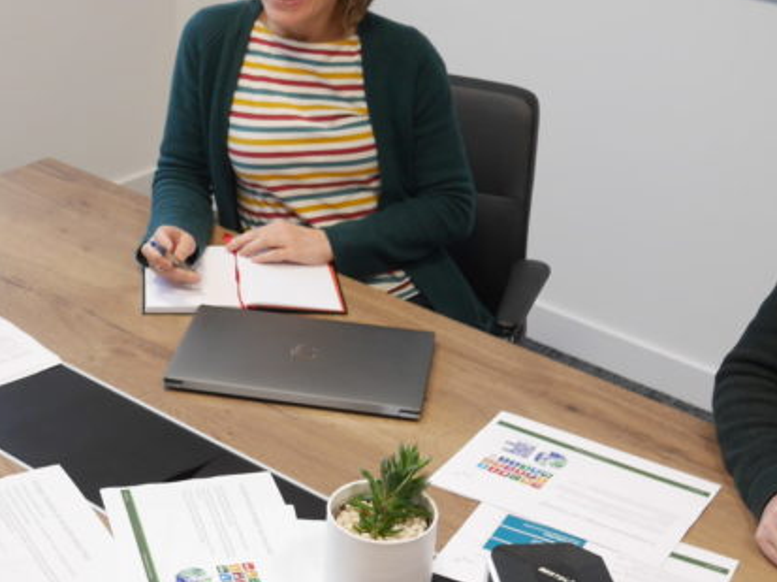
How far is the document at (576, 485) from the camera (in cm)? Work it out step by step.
Opposite edges: (458, 449), (690, 530)
Actual size ≈ 30.3 cm
Apparent size = √((690 − 458)² + (530 − 449)²) = 246 px
Focal length ≈ 1520 px
Depth = focal length × actual size ÷ apparent size = 1520 × 30.3 ÷ 246 = 187.2 cm
